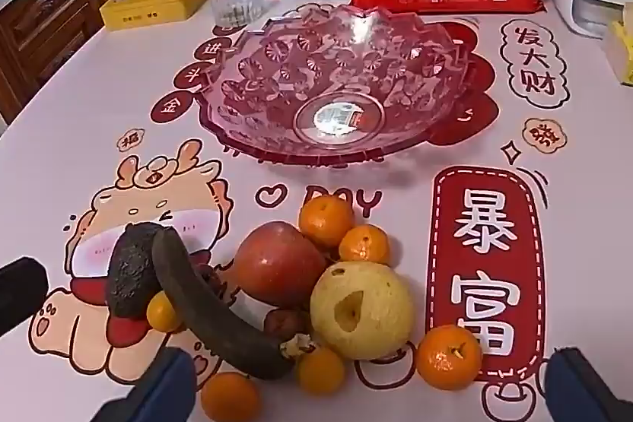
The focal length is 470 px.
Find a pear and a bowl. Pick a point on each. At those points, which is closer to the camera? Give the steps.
Pear: pixel (362, 311), depth ≈ 29.3 cm
Bowl: pixel (339, 79), depth ≈ 52.9 cm
Depths: 29.3 < 52.9
Answer: pear
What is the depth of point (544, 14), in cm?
64.4
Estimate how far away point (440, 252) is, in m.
0.381
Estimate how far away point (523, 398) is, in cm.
30.0
